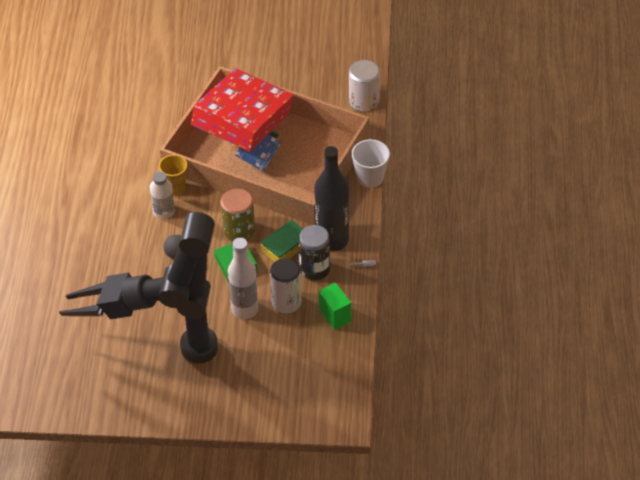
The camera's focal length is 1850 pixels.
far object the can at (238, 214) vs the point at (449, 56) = point at (449, 56)
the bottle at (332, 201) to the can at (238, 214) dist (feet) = 0.7
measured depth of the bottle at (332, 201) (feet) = 13.4
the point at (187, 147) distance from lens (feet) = 14.5
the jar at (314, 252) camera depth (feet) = 13.4
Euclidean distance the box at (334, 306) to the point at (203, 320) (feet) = 1.0
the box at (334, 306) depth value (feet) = 13.2
